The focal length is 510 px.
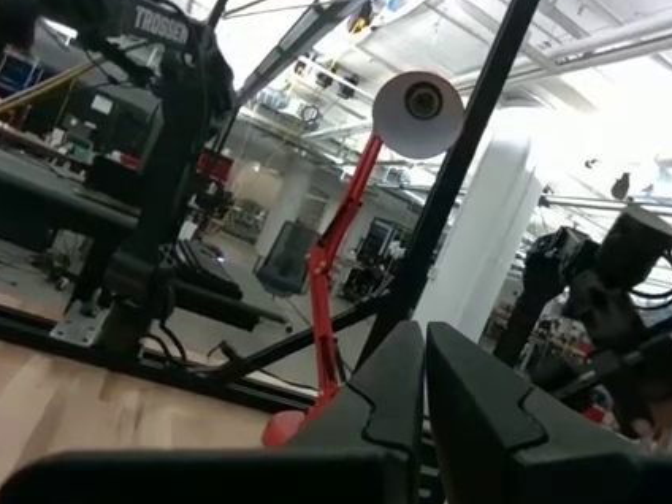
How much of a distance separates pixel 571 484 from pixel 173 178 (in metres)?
0.659

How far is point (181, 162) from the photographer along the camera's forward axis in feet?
2.136

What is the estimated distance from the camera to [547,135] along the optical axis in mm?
4306

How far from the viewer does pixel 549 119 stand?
14.178 feet

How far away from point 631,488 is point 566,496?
11 millimetres

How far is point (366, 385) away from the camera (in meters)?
0.074

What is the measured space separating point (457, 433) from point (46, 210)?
1.661 m

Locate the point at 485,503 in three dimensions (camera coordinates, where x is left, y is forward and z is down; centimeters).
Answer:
(-2.0, 6.6, 3.3)

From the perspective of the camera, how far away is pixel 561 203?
16.731 feet

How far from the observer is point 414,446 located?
5.9cm

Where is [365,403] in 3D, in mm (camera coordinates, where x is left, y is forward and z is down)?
(-4, 69, 20)

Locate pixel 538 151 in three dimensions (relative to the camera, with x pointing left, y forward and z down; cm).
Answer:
(-174.7, 429.8, -86.8)

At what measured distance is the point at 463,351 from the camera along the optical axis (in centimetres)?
8.6

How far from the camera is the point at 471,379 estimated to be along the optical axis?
7.6 centimetres

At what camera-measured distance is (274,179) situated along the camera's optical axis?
5.419 metres
